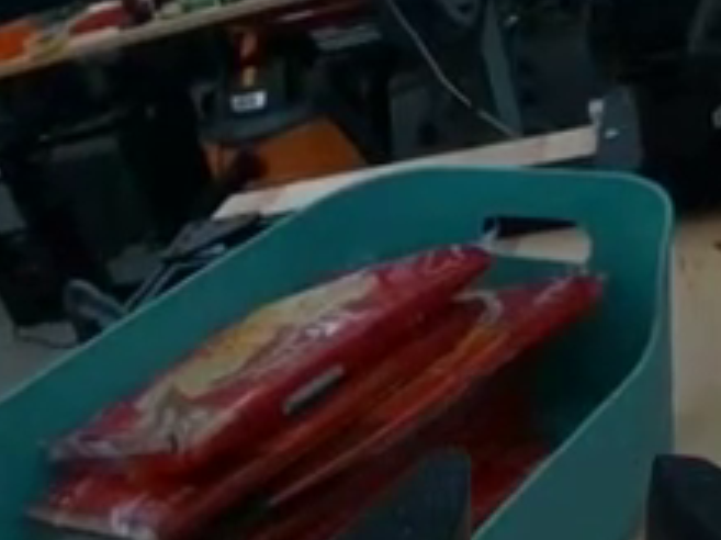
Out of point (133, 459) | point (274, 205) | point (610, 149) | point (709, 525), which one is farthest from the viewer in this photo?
point (274, 205)

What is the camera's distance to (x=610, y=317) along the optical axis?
0.431 meters

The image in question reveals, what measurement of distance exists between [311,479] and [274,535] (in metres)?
0.022

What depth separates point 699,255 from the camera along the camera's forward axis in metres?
0.587

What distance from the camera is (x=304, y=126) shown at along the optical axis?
2601 mm

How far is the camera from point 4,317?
3.254m

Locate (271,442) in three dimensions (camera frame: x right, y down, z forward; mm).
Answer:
(-28, 57, 352)

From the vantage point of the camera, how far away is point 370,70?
10.139 feet

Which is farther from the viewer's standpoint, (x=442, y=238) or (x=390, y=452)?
(x=442, y=238)

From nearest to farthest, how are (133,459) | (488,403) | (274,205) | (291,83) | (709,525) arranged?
(709,525)
(133,459)
(488,403)
(274,205)
(291,83)

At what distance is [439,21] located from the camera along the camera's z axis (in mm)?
3216

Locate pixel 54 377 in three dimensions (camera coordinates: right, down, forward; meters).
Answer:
(-0.114, 0.041, 0.415)

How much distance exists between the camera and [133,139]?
9.348 ft

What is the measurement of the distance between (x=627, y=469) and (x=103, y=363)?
204 millimetres

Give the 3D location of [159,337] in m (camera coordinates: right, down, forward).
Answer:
(-0.079, 0.028, 0.439)

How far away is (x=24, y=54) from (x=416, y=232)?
2772mm

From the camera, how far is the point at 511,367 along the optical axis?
1.350 feet

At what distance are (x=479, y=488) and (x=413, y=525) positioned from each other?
1.046 ft

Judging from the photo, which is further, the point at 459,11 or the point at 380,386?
the point at 459,11

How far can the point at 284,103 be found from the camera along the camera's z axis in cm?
271.6

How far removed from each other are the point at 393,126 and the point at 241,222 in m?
2.358

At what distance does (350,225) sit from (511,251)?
0.075 meters

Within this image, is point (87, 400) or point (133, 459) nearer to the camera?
point (133, 459)
